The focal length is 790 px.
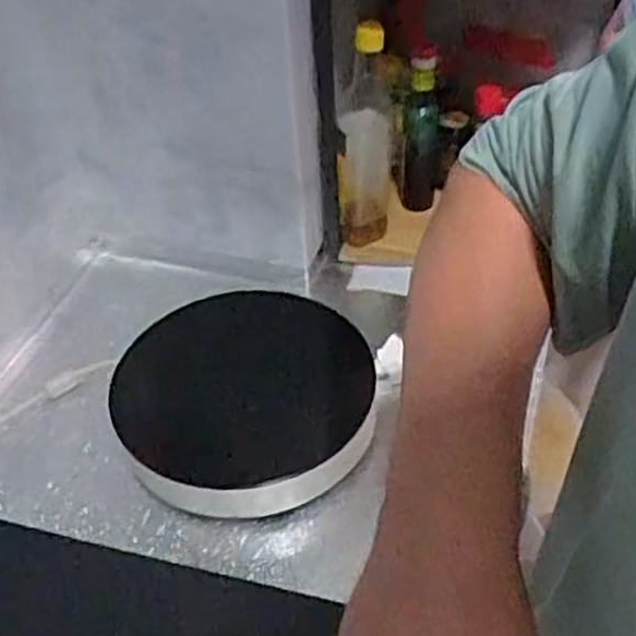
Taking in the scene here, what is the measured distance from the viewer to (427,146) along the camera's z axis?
100.6 centimetres

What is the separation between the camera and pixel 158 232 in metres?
1.013

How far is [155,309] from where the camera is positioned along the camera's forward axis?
0.967 m

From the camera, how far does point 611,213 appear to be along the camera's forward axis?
0.335m

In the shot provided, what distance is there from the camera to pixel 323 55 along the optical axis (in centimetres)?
81.9

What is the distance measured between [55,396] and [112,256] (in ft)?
0.767

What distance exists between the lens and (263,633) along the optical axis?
0.565 m

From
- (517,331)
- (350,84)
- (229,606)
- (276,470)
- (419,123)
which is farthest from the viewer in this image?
(419,123)

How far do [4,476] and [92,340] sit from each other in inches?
7.79

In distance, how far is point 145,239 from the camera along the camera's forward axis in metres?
1.024

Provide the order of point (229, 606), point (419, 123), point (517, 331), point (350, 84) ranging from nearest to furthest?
point (517, 331) < point (229, 606) < point (350, 84) < point (419, 123)

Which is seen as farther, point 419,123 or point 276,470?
point 419,123

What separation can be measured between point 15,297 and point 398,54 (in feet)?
1.668

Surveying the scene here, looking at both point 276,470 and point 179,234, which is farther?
point 179,234

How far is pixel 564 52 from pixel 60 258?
2.245 ft

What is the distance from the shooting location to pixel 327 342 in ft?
2.716

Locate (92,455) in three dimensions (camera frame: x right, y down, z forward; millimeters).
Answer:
(-226, 138, 798)

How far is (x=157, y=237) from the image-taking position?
1.017 m

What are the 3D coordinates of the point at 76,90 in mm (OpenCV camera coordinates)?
(-253, -239, 877)

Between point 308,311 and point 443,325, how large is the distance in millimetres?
467

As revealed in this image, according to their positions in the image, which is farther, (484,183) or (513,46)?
(513,46)

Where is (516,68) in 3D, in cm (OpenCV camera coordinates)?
(24.9, -31.1, 100.3)

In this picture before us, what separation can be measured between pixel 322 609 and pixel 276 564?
0.137m
